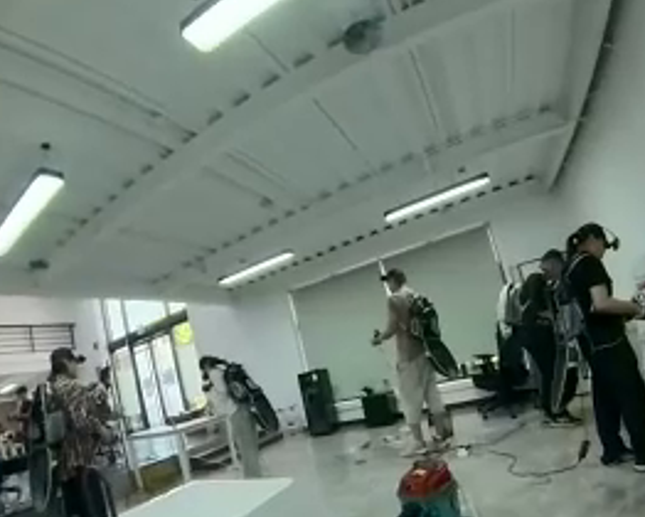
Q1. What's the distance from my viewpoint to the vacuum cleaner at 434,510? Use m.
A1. 1.60 meters

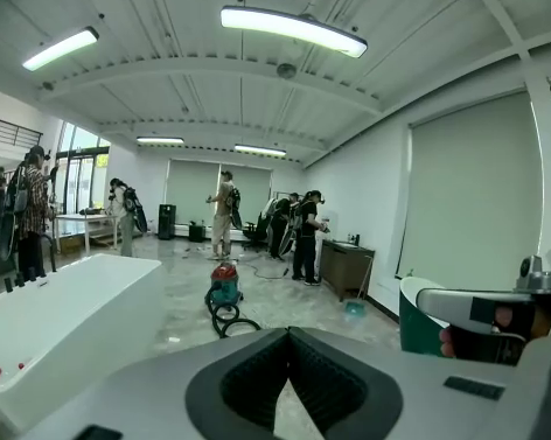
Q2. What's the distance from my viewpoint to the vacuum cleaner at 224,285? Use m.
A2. 1.88 meters

